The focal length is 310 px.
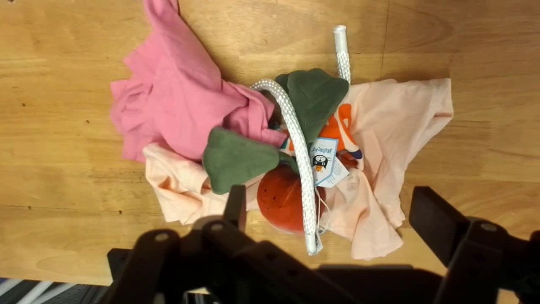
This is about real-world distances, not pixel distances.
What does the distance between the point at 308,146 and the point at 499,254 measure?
0.821 feet

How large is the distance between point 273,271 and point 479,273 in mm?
56

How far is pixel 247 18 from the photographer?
0.355m

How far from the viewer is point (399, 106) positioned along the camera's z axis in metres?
0.337

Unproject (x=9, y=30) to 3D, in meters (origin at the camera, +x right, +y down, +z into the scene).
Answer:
(-0.332, -0.157, 0.393)

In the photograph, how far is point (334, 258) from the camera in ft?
1.502

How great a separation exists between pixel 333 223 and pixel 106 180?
33.2cm

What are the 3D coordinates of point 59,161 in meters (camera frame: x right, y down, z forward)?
(-0.311, 0.011, 0.454)

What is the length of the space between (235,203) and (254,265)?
0.049m

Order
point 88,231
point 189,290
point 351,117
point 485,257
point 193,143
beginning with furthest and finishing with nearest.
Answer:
point 88,231, point 351,117, point 193,143, point 189,290, point 485,257

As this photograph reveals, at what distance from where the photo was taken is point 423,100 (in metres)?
0.322

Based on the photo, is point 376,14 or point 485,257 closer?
point 485,257

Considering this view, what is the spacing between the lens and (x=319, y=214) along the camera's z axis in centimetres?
36.1

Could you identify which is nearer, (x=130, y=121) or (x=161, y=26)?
(x=161, y=26)

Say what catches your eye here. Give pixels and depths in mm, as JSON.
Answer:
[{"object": "peach cloth", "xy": [388, 123], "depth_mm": 347}, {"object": "honey-brown table", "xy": [493, 169], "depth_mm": 383}, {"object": "pink cloth", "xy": [181, 93], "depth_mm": 315}, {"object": "label", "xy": [326, 148], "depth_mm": 337}, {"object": "leaves", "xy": [240, 162], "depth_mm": 305}, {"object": "round toy", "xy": [278, 200], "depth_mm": 343}]

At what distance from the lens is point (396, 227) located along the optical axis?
421mm

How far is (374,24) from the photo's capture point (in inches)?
13.49

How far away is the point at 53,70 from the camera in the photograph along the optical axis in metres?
0.405
